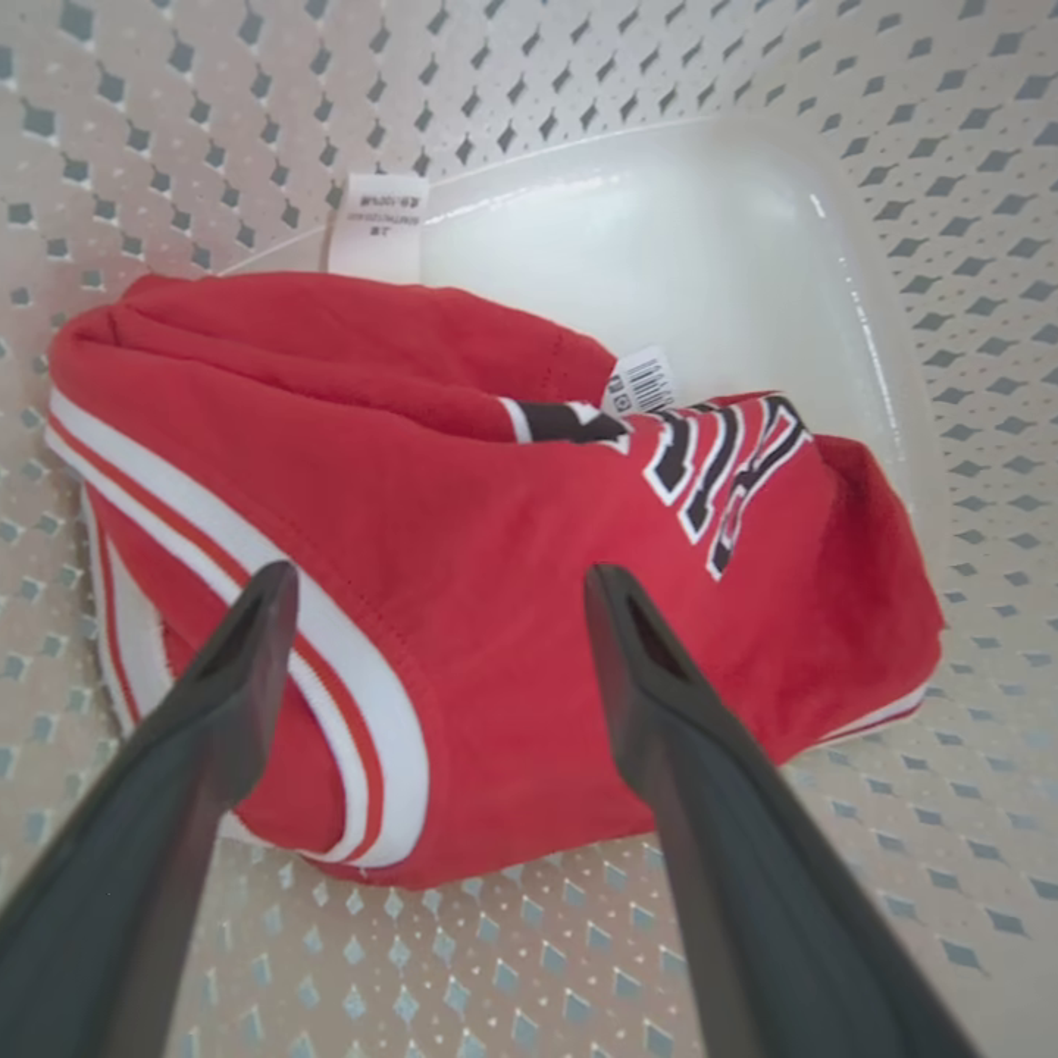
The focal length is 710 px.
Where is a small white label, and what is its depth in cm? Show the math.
Location: (384, 200)
Opposite edges: (336, 221), (419, 231)
Span in the image = √((419 - 336)² + (231 - 221)²) = 84 px
Real span ≈ 2.5 cm
Depth = focal length × real span / span in the image = 710 × 2.5 / 84 = 21.1 cm
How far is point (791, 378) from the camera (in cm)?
23.7
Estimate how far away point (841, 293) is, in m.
0.222
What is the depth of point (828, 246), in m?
0.219
